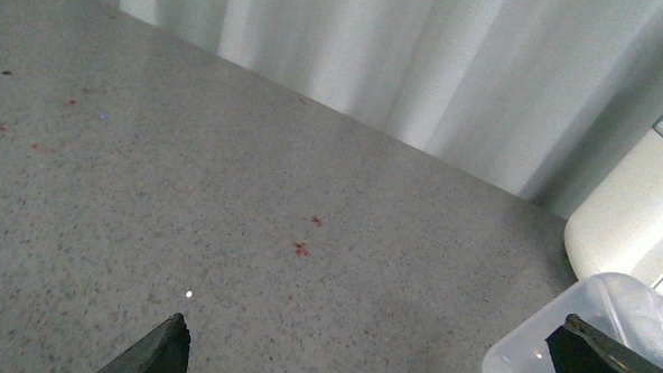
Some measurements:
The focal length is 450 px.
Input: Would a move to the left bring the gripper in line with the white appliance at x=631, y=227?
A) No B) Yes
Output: A
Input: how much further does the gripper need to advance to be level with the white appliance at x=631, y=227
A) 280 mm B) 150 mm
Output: A
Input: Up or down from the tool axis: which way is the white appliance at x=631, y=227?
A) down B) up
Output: A
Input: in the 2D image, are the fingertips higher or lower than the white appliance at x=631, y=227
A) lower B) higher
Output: A
